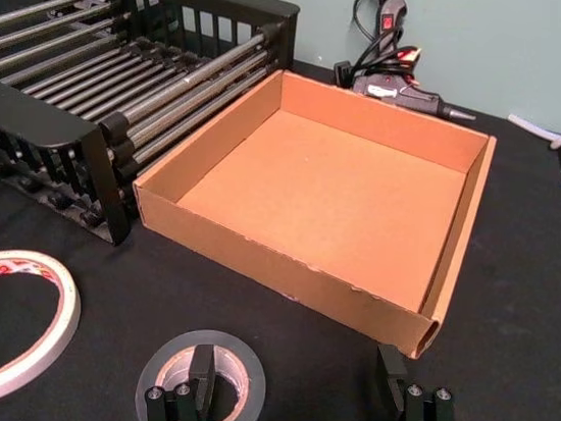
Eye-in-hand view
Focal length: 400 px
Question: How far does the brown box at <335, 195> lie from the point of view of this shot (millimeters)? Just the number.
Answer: 318

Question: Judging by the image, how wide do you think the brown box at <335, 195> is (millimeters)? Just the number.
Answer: 200

